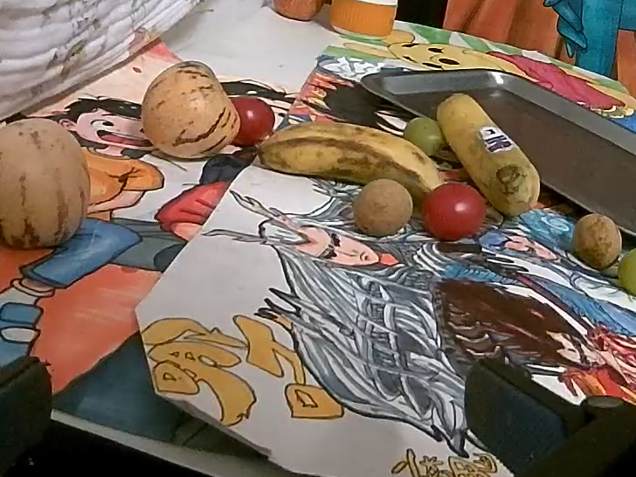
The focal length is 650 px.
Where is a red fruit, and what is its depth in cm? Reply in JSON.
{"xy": [452, 213], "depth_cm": 30.5}
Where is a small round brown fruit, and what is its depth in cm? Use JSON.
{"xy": [593, 237], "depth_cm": 30.5}
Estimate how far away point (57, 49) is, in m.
0.337
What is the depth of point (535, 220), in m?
0.349
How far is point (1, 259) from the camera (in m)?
0.243
